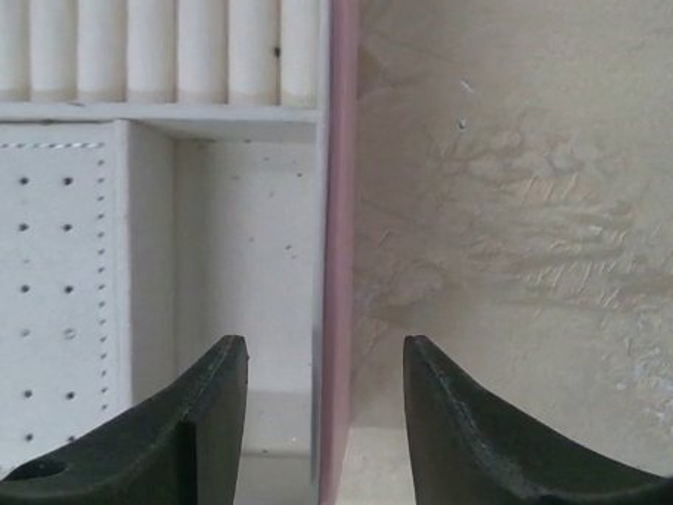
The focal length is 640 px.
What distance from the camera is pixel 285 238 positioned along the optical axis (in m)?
0.189

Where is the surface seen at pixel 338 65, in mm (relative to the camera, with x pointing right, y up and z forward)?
(0, 45, 157)

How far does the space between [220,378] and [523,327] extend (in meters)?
0.147

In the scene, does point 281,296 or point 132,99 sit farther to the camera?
point 281,296

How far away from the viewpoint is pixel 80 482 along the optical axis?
0.218 feet

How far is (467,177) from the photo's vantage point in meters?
0.229

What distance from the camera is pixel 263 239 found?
0.190 metres

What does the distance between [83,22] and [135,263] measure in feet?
0.205

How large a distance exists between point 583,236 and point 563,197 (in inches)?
0.63

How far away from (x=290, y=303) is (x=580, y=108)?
0.123m

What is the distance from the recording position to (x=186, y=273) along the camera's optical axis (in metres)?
0.188

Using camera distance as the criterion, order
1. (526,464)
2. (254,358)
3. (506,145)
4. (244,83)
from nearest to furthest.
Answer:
(526,464)
(244,83)
(254,358)
(506,145)

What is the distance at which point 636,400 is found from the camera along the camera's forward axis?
0.229 meters

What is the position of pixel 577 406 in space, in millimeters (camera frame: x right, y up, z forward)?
(88, -56, 231)

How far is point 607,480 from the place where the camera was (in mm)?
66

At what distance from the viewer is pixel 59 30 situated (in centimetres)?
16.4

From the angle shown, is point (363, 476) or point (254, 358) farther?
point (363, 476)
